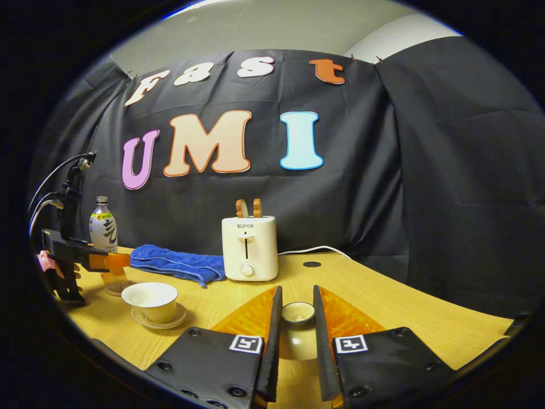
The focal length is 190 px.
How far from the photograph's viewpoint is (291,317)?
107 mm

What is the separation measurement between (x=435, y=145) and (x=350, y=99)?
480 mm

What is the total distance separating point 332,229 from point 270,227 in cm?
34.9

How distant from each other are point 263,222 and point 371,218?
1.546 ft

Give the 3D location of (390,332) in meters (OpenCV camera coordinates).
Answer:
(0.053, 0.070, 0.052)

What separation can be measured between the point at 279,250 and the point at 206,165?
502 millimetres

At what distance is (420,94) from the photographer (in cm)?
45.2

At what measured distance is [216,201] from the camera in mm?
736

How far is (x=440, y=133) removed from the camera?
40.7 cm

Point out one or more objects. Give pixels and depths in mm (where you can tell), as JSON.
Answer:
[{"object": "tabletop", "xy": [390, 318], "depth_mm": 179}, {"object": "towel", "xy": [176, 265], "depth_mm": 419}, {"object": "lid", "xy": [298, 313], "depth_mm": 110}, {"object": "cup", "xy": [151, 301]}, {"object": "toaster", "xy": [250, 248], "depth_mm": 407}, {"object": "backdrop", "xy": [447, 170], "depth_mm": 400}]

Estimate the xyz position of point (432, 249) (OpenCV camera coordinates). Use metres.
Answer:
(0.576, 0.188, 0.454)

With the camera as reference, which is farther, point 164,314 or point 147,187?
point 147,187

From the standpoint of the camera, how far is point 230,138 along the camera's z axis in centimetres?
72.5

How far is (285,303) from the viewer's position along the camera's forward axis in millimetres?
295

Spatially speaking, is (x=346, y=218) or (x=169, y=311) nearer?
(x=169, y=311)

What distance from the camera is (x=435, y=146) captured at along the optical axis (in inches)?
17.30

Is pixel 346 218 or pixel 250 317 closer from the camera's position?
pixel 250 317

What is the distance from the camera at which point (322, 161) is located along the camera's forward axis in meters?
0.699
